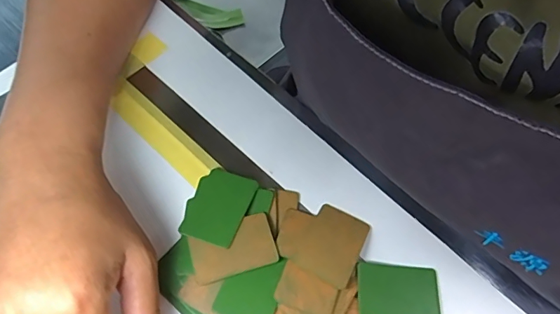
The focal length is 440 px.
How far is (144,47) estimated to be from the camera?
35.5 centimetres

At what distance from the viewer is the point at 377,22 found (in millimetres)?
231

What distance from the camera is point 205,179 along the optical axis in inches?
11.93

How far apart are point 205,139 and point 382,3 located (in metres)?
0.158

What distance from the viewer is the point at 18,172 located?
0.753 ft

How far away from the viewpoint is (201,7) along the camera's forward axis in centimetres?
70.6

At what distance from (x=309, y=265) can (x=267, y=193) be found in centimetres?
5.6

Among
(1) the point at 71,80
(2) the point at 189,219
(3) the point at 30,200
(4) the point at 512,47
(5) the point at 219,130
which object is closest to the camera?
(4) the point at 512,47

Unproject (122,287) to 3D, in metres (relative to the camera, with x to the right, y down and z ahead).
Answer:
(-0.082, 0.068, 0.230)

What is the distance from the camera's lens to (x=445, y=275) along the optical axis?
281 millimetres

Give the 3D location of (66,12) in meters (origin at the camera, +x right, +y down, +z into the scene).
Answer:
(-0.138, -0.093, 0.284)

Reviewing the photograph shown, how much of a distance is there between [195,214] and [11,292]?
114 millimetres

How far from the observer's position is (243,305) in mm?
260

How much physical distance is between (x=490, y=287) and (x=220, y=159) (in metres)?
0.196

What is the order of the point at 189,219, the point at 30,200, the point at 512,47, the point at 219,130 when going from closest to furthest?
the point at 512,47 → the point at 30,200 → the point at 189,219 → the point at 219,130

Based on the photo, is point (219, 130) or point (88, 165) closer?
point (88, 165)

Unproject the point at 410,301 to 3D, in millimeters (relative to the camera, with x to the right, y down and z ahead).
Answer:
(80, 89, 271)

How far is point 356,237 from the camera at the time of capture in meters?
0.285

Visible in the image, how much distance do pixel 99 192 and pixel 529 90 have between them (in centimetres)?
21.8

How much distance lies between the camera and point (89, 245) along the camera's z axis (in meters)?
0.212

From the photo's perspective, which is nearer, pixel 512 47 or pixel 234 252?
pixel 512 47

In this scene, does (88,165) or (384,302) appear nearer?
(88,165)

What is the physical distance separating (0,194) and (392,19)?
0.224 metres
